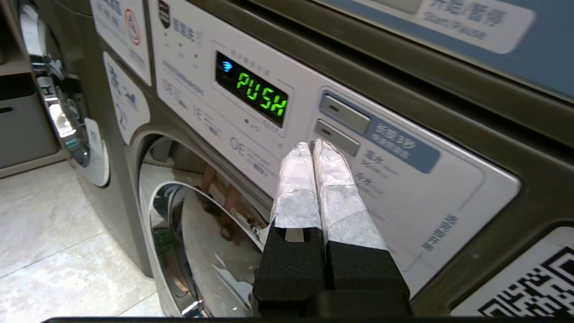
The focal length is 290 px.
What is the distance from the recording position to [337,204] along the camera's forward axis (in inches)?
3.75

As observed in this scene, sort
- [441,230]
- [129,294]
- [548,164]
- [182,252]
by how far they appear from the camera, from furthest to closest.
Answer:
[129,294], [182,252], [441,230], [548,164]

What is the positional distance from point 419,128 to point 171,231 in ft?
2.04

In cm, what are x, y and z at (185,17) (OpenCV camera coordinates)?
(-7.3, -10.6, 21.6)

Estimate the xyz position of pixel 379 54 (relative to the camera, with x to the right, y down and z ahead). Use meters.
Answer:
(0.043, -0.049, 0.134)

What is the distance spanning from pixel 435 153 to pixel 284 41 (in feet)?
0.31

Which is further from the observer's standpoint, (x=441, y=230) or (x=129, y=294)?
(x=129, y=294)

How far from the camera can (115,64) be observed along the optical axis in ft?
1.34

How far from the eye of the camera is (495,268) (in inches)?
5.22

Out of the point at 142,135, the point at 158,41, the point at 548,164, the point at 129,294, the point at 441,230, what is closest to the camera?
the point at 548,164

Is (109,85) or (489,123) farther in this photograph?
(109,85)

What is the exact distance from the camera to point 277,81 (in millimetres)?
172

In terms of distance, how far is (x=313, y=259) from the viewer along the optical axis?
7.9 centimetres

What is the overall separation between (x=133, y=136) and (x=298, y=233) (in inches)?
18.36

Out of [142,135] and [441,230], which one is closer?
[441,230]

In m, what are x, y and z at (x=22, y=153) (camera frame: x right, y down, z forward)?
(-1.341, -0.041, 1.507)

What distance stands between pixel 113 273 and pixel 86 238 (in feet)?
0.78

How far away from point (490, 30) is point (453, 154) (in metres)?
0.05

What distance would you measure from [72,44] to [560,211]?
0.73 metres

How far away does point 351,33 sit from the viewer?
0.459 feet

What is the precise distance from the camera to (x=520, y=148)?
110 mm

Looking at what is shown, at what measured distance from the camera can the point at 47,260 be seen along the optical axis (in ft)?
3.80

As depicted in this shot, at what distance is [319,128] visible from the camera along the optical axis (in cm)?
16.4
